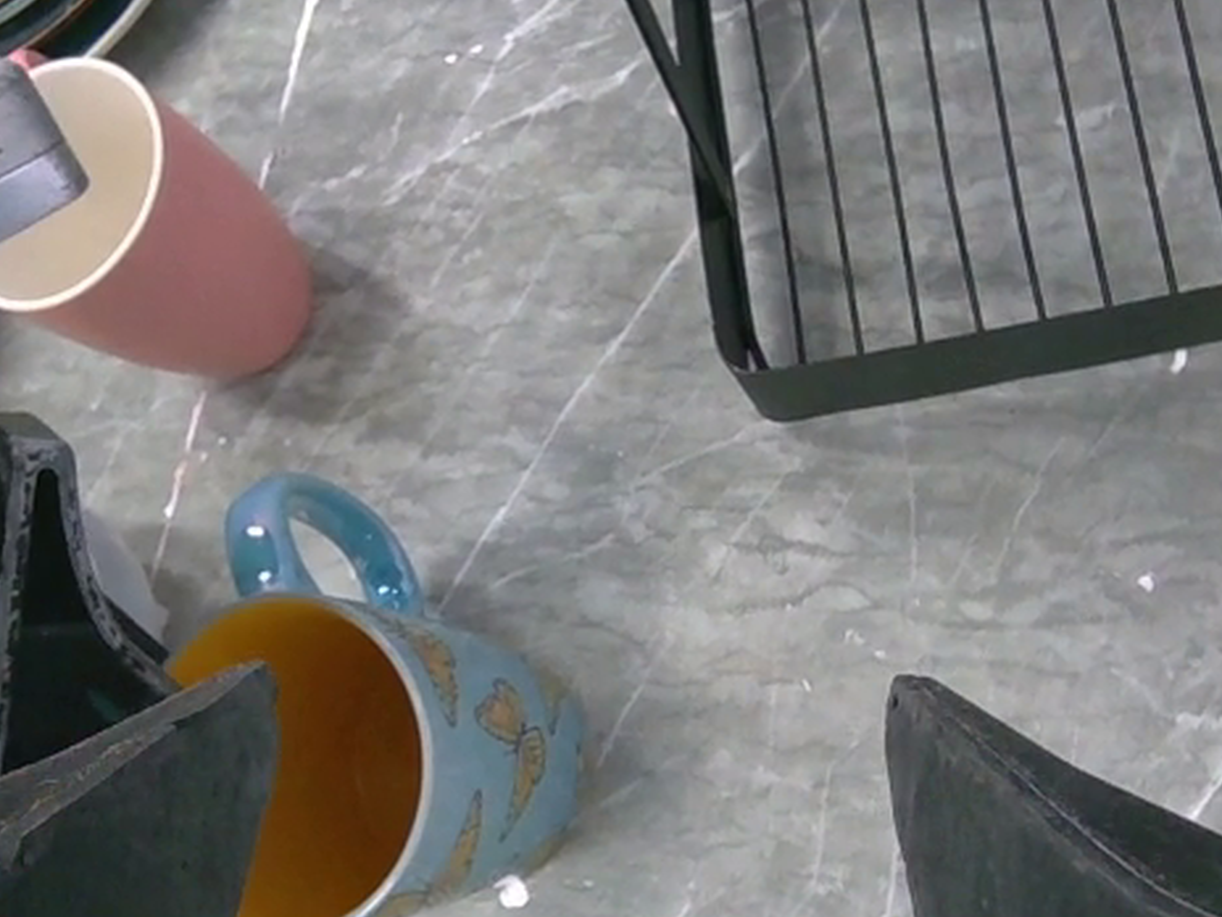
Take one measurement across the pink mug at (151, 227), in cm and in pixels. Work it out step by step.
True span: about 8.0 cm
Edges: (116, 357), (182, 116)
Apparent span = sqrt((182 - 116)^2 + (357 - 116)^2) = 250 px
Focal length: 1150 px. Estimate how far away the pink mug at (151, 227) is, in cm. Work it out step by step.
Depth = focal length * true span / apparent span = 1150 * 8.0 / 250 = 36.8 cm
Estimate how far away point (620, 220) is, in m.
0.400
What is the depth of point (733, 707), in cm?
36.1
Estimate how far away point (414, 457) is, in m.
0.409
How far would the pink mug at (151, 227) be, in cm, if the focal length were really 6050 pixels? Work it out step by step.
Depth = focal length * true span / apparent span = 6050 * 8.0 / 250 = 193.6 cm
